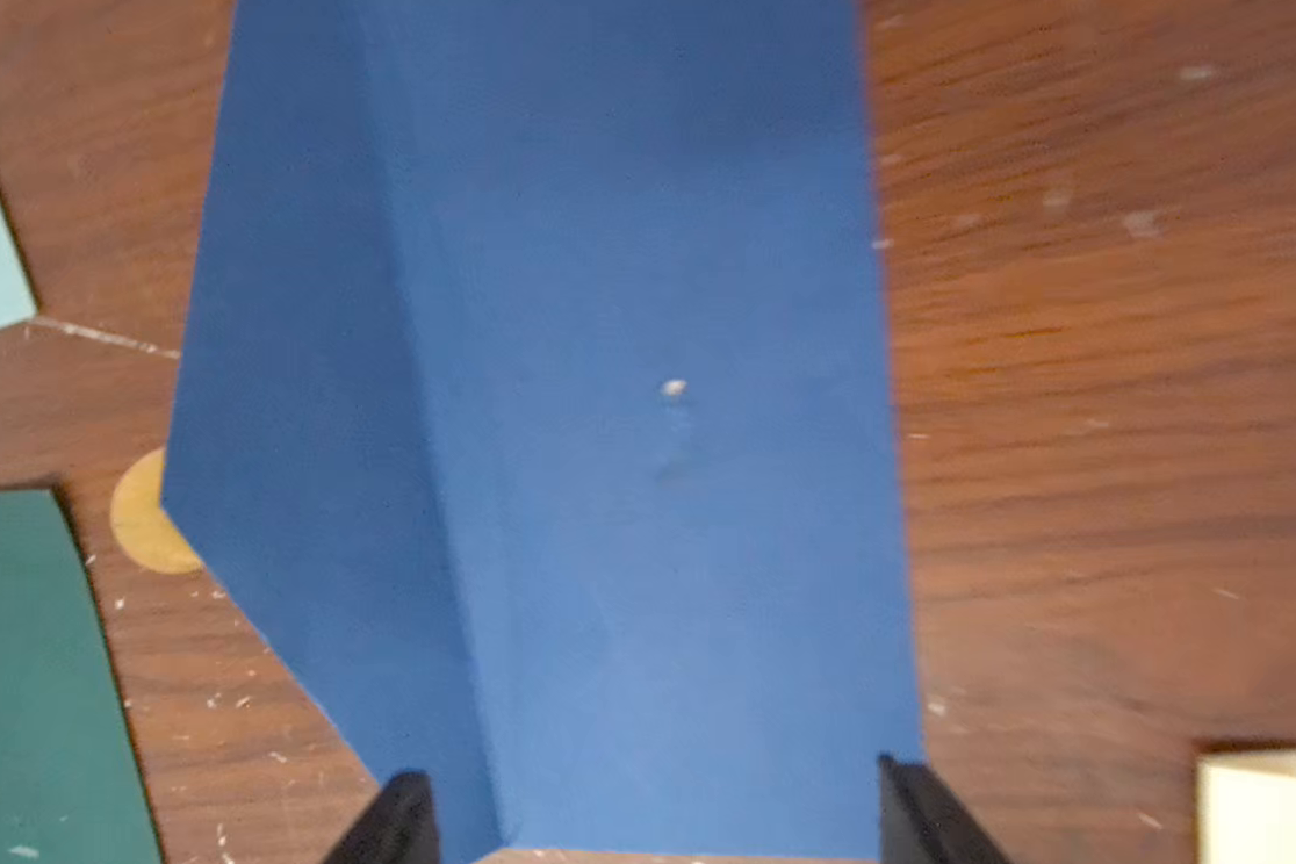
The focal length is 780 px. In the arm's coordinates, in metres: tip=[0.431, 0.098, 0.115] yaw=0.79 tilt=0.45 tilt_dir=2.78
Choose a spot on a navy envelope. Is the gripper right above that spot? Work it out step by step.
Navy envelope: pixel (569, 336)
Going straight down, the gripper lands at: (692, 571)
Error right in the image: about -0.030 m
Error up in the image: about 0.052 m
Image right, in the arm's axes = (cos(yaw), sin(yaw)) = (cos(0.79), sin(0.79)) = (0.704, 0.710)
Image up, in the arm's axes = (-sin(yaw), cos(yaw)) = (-0.710, 0.704)
Move = error right * image right + error up * image up = -0.030 * (0.704, 0.710) + 0.052 * (-0.710, 0.704) = (-0.058, 0.015) m
New position = tip + move = (0.431, 0.098) + (-0.058, 0.015) = (0.373, 0.113) m
Distance to move = sqrt((-0.058)^2 + 0.015^2) = 0.060 m
Lined up (within 0.02 m)? 0.060 >= 0.02, so no
